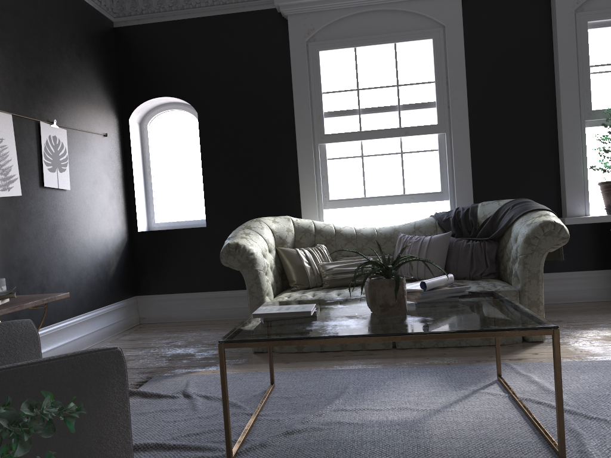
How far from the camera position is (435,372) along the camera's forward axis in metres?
3.51

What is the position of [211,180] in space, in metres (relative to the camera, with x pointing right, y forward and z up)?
(-1.08, 6.08, 0.67)

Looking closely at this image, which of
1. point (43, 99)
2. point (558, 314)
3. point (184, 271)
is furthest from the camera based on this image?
point (184, 271)

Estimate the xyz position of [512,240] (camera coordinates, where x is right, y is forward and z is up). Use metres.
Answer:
(1.73, 4.41, 0.00)

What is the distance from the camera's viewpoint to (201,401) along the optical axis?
10.7 feet

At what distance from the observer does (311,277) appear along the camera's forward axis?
15.8 feet

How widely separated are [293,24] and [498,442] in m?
4.78

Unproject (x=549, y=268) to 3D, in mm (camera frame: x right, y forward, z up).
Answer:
(2617, 5680, -312)

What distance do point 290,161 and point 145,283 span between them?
2.22 m

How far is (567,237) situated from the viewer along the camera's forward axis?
4.05 m

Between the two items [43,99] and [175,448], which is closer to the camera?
[175,448]

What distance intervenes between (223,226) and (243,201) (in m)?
0.37

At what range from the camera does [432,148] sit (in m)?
5.74

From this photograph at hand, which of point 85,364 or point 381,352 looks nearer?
point 85,364

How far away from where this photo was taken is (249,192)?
19.8 feet

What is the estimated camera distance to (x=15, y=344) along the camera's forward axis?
1.77 meters

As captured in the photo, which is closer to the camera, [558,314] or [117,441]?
[117,441]

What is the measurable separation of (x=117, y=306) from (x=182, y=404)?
112 inches

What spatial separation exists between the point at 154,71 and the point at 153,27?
508 millimetres

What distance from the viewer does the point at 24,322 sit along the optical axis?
1.83 metres

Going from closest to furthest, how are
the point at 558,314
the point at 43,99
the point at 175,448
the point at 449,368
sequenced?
the point at 175,448 → the point at 449,368 → the point at 43,99 → the point at 558,314

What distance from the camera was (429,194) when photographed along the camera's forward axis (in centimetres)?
574

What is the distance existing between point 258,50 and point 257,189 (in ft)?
5.13
